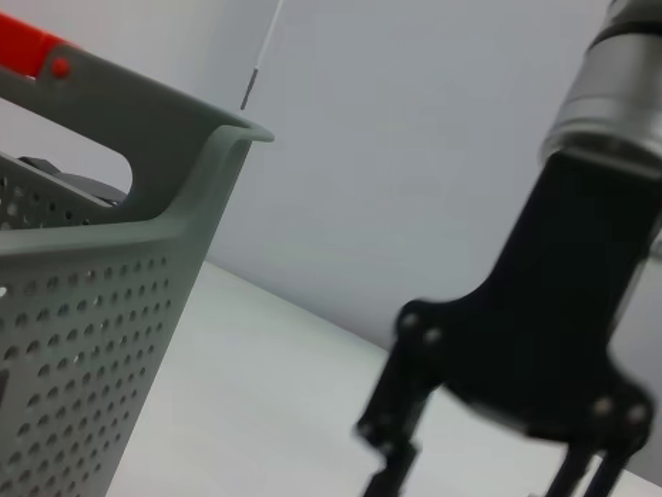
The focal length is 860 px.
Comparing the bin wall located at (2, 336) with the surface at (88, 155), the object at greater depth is the surface at (88, 155).
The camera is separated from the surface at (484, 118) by 843mm.
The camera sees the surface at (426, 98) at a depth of 853mm.
